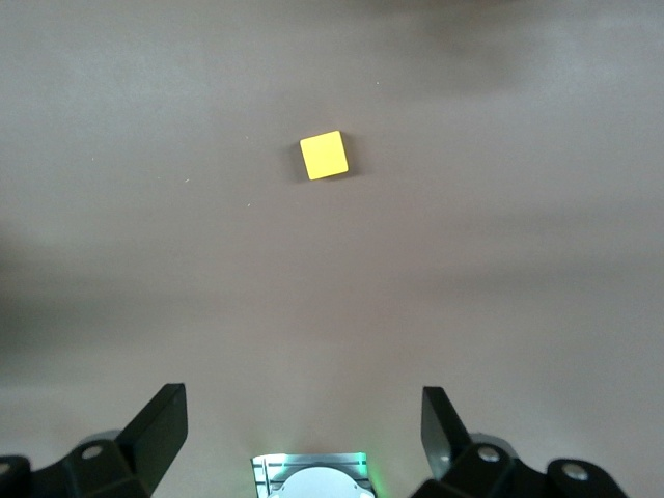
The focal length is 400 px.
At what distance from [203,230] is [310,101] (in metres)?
0.232

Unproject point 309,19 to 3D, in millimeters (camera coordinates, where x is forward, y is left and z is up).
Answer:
(488, 31, 284)

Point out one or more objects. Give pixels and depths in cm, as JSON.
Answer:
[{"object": "yellow block", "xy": [323, 156], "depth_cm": 49.0}]

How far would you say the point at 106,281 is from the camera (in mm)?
596

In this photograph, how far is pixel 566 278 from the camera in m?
0.578

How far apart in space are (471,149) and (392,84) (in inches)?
5.28

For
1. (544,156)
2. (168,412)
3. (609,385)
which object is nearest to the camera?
(168,412)

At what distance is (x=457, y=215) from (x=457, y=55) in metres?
0.203

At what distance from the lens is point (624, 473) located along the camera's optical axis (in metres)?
0.677

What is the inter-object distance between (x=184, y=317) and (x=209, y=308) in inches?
1.70

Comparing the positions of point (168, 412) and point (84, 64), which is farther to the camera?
point (84, 64)

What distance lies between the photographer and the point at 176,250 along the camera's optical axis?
579 mm

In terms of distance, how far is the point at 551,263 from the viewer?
57.1 cm

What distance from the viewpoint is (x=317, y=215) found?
0.559m

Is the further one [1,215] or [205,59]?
[1,215]

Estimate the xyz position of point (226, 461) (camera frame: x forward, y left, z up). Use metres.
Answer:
(0.690, 0.187, -0.365)

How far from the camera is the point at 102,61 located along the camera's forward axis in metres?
0.508

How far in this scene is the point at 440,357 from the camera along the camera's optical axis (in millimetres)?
620
